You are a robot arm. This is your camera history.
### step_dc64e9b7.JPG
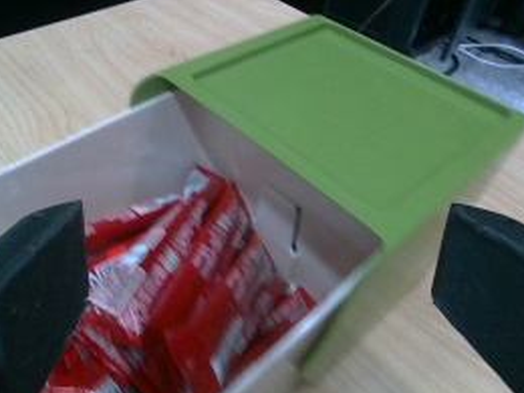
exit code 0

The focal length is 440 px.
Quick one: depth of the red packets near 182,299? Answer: Roughly 6.3 inches.
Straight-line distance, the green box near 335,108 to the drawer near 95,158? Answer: Roughly 4.7 inches.
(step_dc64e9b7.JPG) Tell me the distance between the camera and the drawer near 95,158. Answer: Roughly 8.4 inches.
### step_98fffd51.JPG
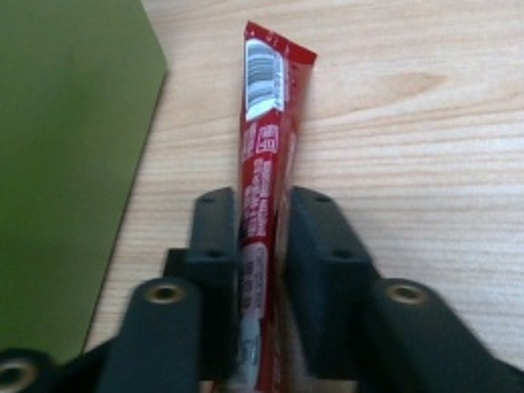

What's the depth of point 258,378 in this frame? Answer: Roughly 3.0 inches.
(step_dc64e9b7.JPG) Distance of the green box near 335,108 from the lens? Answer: Roughly 8.5 inches.
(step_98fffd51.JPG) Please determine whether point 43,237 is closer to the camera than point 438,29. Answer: Yes.
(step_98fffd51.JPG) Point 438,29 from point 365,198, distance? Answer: Roughly 2.8 inches.
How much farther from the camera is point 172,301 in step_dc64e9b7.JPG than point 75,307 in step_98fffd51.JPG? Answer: 1.9 inches.
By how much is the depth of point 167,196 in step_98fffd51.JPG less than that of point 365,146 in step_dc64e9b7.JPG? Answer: 2.5 inches.
